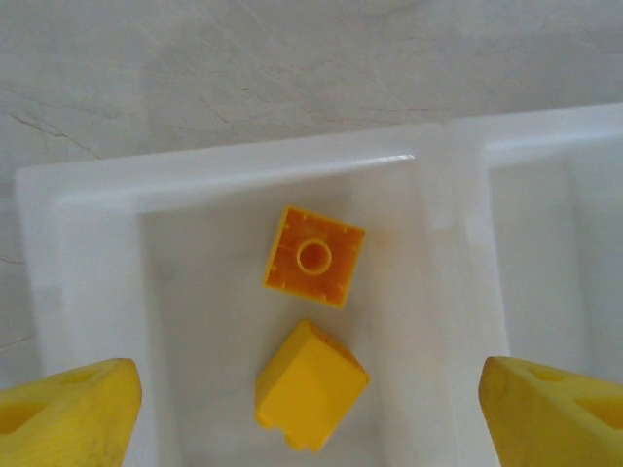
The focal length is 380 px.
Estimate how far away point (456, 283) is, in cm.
11.4
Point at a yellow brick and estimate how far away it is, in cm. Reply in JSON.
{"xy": [312, 381], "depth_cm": 15.1}
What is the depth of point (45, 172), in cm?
10.0
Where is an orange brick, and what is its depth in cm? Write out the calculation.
Location: (316, 248)
Edges: (302, 296), (326, 217)
Size in the image = sqrt((326 - 302)^2 + (296 - 217)^2) = 83 px
Real size: about 3.3 cm
Depth = focal length * real size / size in the image = 380 * 3.3 / 83 = 15.1 cm
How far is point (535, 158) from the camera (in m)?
0.201
